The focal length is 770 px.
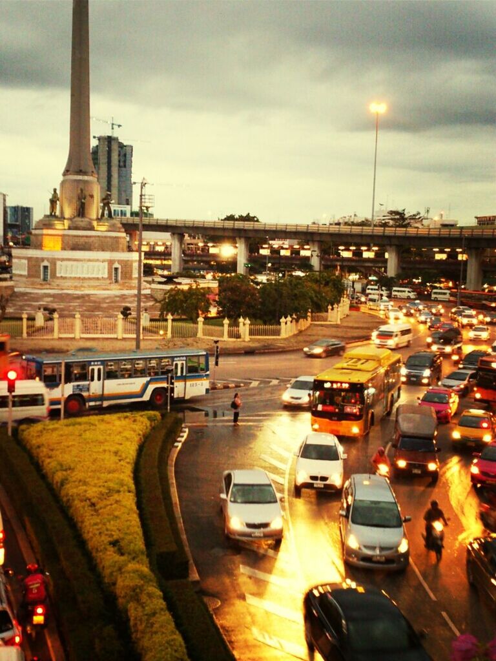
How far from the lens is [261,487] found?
59.5 feet

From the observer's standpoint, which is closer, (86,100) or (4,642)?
(4,642)

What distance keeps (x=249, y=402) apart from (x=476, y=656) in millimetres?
25586

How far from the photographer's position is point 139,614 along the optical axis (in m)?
11.7

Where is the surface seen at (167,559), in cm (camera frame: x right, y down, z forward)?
(-153, 436, 1465)

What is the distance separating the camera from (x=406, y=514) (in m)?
19.7

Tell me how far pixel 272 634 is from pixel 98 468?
7.48 m

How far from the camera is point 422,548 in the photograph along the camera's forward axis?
57.5 feet

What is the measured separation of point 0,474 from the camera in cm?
2053

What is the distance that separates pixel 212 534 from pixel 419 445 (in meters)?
7.90

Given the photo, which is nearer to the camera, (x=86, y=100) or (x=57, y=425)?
(x=57, y=425)

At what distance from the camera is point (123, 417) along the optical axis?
2584cm

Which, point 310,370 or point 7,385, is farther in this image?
point 310,370

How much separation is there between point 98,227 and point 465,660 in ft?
208

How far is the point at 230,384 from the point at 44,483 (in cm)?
1968

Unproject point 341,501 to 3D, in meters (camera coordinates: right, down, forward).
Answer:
(2.40, 4.40, 19.77)

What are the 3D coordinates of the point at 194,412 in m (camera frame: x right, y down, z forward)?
(-2.22, 3.36, 31.67)

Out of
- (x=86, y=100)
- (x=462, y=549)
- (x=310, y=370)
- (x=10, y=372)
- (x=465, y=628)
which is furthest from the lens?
(x=86, y=100)

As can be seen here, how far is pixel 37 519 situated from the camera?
1652cm

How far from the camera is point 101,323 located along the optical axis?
5022 centimetres

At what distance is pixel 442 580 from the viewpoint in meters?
15.7

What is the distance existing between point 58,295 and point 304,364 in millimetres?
25240

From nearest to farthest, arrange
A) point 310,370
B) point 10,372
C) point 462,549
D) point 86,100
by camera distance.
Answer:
1. point 462,549
2. point 10,372
3. point 310,370
4. point 86,100
